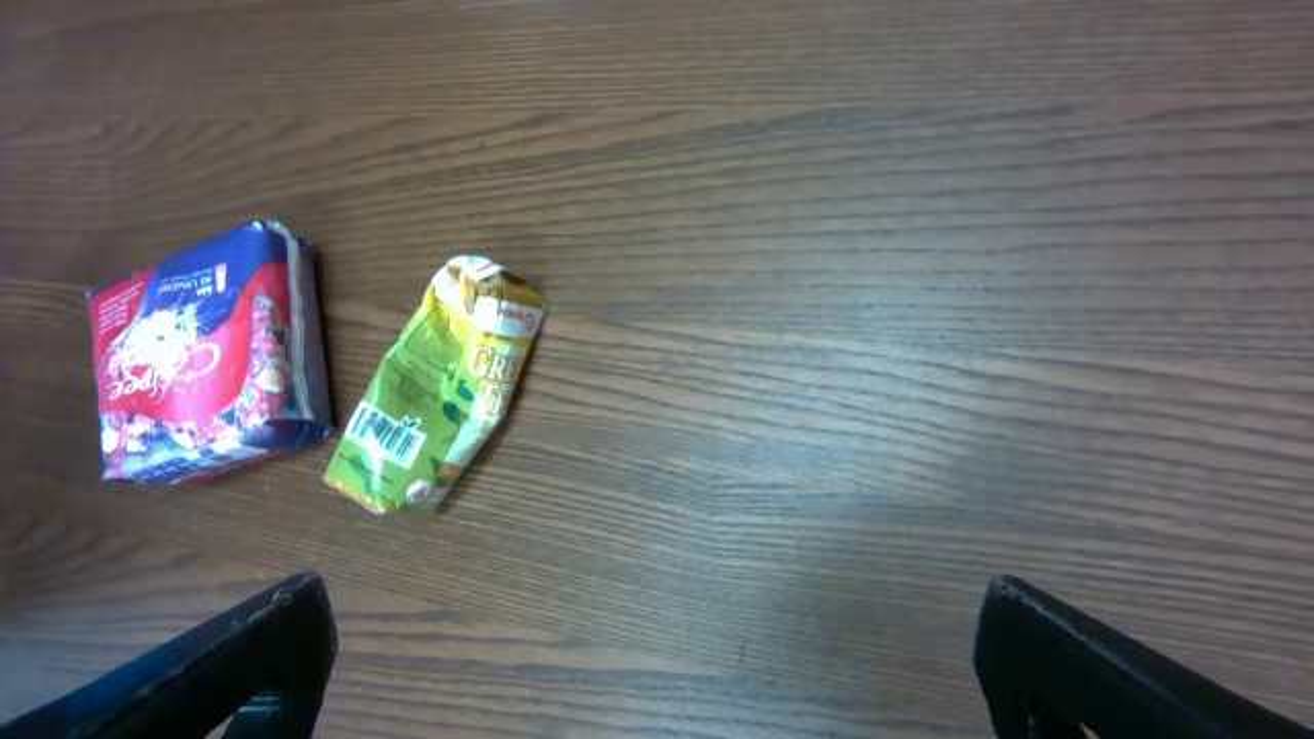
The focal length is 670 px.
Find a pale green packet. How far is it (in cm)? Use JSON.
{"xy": [436, 401], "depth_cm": 33.3}
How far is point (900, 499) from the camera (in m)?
0.303
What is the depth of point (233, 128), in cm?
45.5
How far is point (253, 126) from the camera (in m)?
0.451
